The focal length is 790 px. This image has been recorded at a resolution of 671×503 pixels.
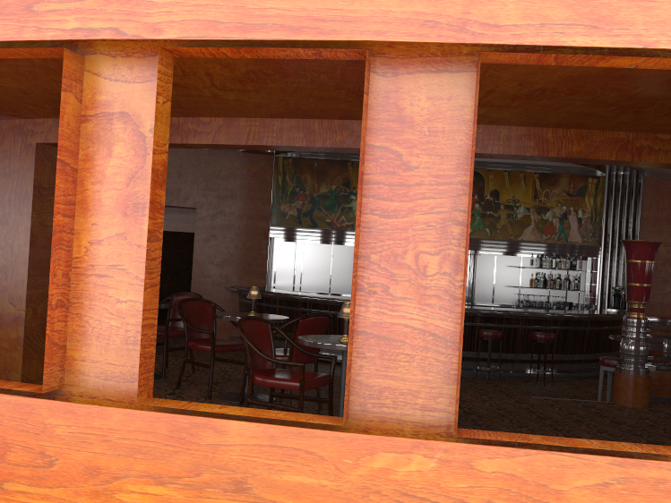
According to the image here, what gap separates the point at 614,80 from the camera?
412 centimetres

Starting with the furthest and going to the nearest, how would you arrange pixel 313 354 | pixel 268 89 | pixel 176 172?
1. pixel 176 172
2. pixel 313 354
3. pixel 268 89

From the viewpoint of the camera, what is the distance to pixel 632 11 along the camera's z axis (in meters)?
2.89

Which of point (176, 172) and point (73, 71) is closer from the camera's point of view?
point (73, 71)

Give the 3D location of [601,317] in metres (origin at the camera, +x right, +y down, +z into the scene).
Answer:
(4.20, 1.04, 12.71)

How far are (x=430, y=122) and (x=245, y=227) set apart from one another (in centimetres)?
1184

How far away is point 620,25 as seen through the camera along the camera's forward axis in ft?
9.49

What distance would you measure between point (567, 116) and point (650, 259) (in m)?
3.27

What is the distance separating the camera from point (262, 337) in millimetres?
5573

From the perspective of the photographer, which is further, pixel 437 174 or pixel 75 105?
pixel 75 105

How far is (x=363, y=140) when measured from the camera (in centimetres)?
310

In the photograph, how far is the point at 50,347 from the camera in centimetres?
328

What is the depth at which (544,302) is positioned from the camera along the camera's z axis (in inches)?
596

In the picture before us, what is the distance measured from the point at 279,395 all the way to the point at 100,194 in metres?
2.60

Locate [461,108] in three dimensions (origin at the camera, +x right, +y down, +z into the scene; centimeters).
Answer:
(50, -56, 315)

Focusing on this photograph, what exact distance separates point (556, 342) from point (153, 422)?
10439 mm

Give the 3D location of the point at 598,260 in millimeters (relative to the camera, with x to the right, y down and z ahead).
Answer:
(4970, 162, 15208)

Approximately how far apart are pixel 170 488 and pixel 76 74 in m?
1.77

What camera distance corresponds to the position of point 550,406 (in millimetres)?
7499

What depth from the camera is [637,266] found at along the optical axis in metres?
7.85

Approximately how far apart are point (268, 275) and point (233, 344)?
830cm

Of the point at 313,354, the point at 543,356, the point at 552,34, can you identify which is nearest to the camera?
the point at 552,34

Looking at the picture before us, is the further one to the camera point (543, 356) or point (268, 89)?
point (543, 356)
